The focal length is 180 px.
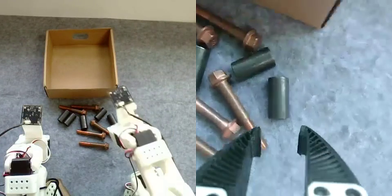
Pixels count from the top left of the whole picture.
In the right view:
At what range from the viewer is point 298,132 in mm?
162

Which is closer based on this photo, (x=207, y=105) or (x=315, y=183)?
(x=315, y=183)

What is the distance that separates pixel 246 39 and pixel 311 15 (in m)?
0.06

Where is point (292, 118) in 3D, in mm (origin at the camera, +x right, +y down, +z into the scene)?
(-2, 19, 162)

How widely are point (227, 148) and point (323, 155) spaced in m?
0.05

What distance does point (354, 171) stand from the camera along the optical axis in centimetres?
16.4

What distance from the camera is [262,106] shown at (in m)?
0.16

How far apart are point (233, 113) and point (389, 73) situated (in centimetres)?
14.2

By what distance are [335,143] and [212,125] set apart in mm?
108

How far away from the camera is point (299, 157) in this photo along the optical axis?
0.16 m

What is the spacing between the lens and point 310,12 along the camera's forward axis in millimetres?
151

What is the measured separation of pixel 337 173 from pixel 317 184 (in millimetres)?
13

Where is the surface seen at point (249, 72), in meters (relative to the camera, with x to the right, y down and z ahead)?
(-0.037, -0.021, 0.149)

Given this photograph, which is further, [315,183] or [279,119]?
[279,119]

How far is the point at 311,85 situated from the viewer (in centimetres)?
16.4

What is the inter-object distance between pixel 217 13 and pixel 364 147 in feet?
0.58

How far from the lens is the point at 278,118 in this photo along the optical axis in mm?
156

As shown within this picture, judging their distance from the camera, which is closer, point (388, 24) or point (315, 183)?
point (315, 183)

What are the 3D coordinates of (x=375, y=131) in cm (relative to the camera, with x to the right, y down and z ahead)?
(7.1, 3.0, 16.7)

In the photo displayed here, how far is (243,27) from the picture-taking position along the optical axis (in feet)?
0.54

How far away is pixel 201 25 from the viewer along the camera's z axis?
152 millimetres
